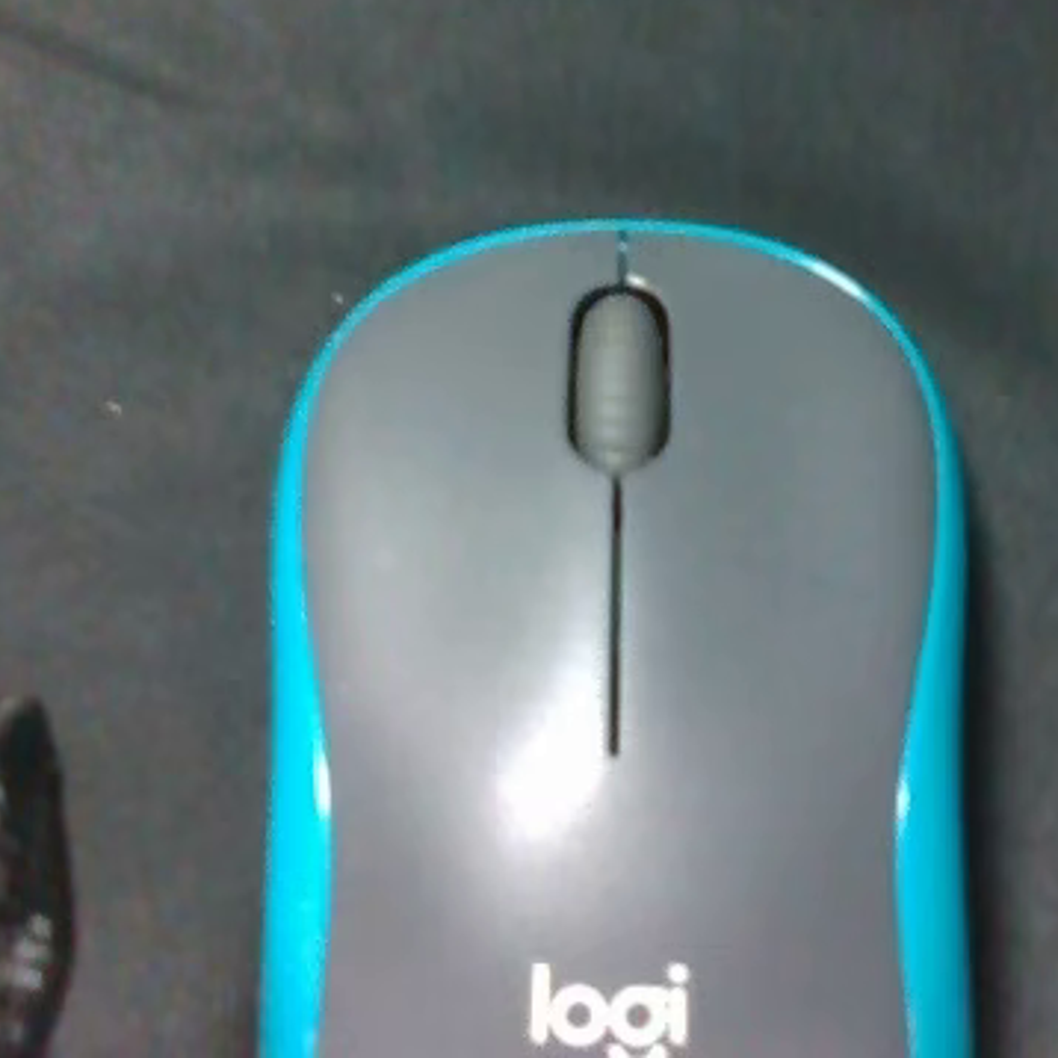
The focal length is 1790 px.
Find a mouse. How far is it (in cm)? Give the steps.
Position in the image: (622, 533)
Opposite edges: (273, 638), (964, 638)
Size in pixels = 964 - 273 = 691 px
True size ≈ 5.4 cm
Depth = focal length × true size / size in pixels = 1790 × 5.4 / 691 = 14.0 cm
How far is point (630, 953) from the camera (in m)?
0.126
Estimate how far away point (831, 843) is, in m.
0.130
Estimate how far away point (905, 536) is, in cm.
14.2
